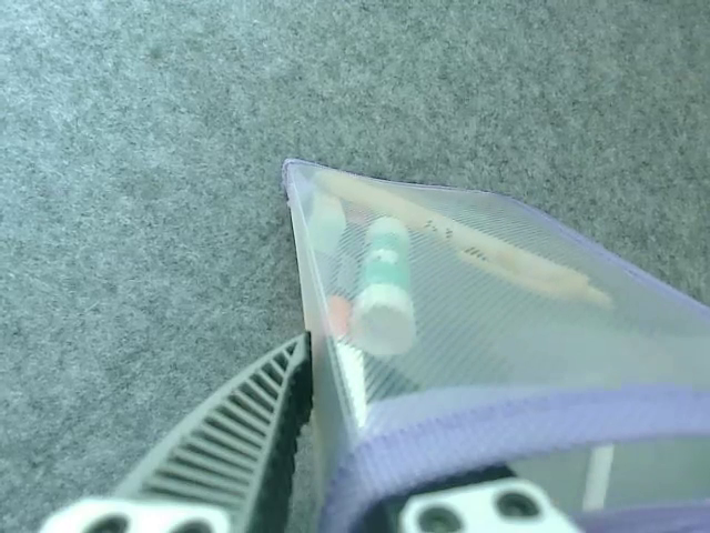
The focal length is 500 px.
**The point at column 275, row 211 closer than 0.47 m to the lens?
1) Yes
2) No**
1) Yes

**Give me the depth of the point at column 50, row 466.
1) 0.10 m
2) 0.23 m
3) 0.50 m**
2) 0.23 m

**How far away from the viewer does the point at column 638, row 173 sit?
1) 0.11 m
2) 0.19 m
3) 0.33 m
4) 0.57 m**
3) 0.33 m

